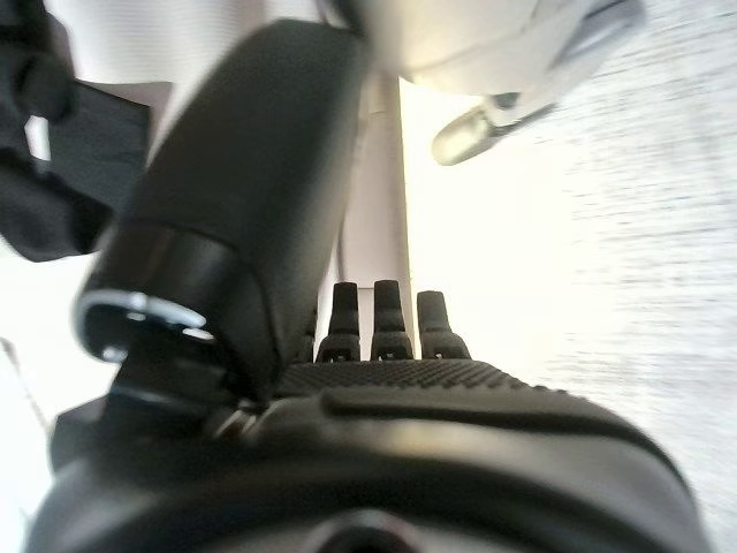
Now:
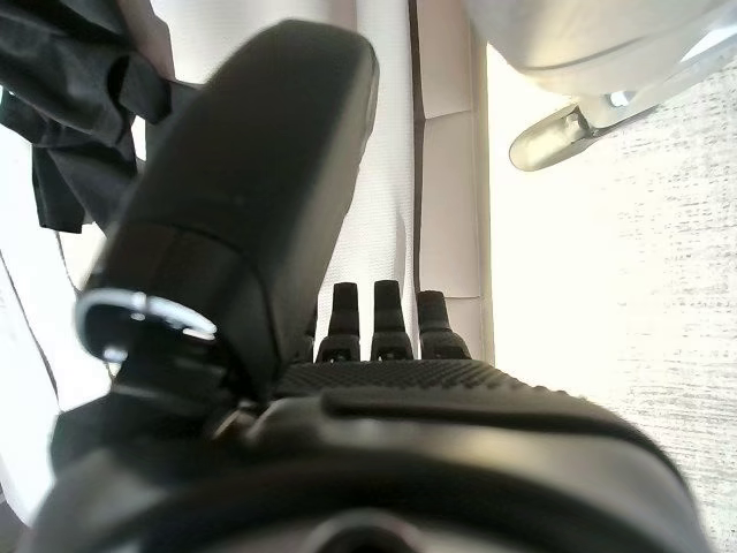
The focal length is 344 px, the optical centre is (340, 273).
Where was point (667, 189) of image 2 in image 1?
[563, 182]
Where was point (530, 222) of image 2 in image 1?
[450, 214]
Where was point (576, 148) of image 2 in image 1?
[486, 144]
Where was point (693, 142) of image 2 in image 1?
[583, 139]
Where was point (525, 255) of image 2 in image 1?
[447, 243]
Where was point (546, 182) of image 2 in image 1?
[462, 176]
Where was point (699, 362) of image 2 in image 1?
[593, 332]
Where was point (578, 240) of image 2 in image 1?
[491, 229]
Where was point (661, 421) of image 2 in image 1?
[565, 384]
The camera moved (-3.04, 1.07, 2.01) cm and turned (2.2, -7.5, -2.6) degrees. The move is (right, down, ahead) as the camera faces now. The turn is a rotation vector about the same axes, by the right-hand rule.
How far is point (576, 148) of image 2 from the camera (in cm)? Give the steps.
Same point in image 1: (486, 144)
Lens distortion: small
Corrected for the turn = (486, 144) rotated by (-2.2, 7.5, 2.6) degrees = (546, 159)
Disparity in x = 546 - 576 = -30 px
Pixels from centre = 546 - 340 = 206 px
Depth = (focal length * move right - pixels from centre * move ahead) / disparity = (344 * (-3.04) - 206 * 2.01) / (-30) = (-1045.76 - 414.06) / (-30) = -1459.82 / (-30) = 48.7 cm
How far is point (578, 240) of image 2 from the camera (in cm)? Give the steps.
Same point in image 1: (491, 229)
Lens distortion: small
Corrected for the turn = (491, 229) rotated by (-2.2, 7.5, 2.6) degrees = (549, 248)
Disparity in x = 549 - 578 = -29 px
Pixels from centre = 549 - 340 = 209 px
Depth = (focal length * move right - pixels from centre * move ahead) / disparity = (344 * (-3.04) - 209 * 2.01) / (-29) = (-1045.76 - 420.09) / (-29) = -1465.85 / (-29) = 50.5 cm
